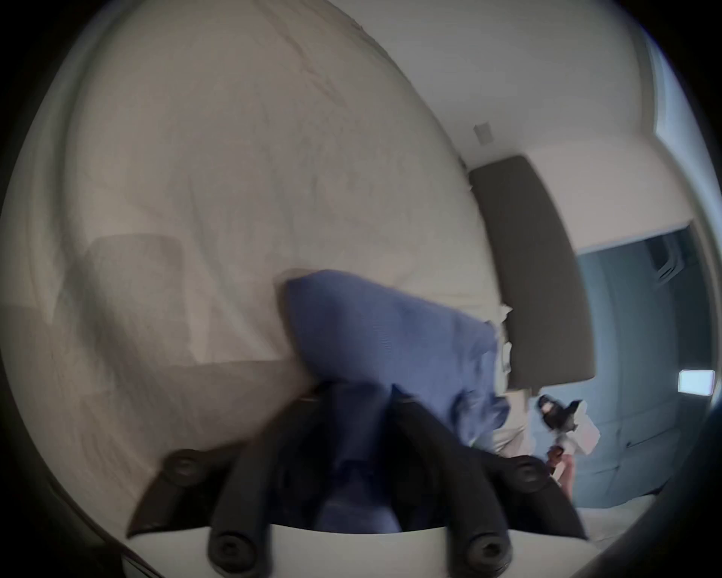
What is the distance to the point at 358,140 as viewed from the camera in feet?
0.615

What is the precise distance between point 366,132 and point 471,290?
0.408 meters

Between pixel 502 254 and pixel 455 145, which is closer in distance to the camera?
pixel 502 254

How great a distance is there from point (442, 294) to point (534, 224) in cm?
115.3

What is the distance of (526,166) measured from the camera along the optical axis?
100.7 cm

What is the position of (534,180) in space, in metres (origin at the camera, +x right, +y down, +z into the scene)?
(1.112, -0.707, 0.958)

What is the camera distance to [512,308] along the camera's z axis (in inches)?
36.43

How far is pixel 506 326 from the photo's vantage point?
3.031 feet

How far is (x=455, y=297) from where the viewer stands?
0.337m

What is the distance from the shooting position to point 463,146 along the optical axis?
3.780ft

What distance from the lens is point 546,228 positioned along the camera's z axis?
0.872 meters

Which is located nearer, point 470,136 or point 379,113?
point 379,113

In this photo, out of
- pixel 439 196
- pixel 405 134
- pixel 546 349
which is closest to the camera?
pixel 405 134

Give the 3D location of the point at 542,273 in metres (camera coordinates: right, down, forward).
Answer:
(0.940, -0.085, 0.849)

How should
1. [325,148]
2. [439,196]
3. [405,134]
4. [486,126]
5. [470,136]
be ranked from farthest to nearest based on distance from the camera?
1. [470,136]
2. [486,126]
3. [439,196]
4. [405,134]
5. [325,148]

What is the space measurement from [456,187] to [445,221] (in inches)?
17.04

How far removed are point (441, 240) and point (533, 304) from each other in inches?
35.73

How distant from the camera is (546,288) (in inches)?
32.30

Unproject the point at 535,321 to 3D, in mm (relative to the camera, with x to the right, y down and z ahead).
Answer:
(859, 154, 826)

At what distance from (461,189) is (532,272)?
0.579 metres

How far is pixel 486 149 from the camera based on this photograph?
3.690 ft

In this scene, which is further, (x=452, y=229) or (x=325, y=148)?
(x=452, y=229)

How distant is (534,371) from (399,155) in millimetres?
1090
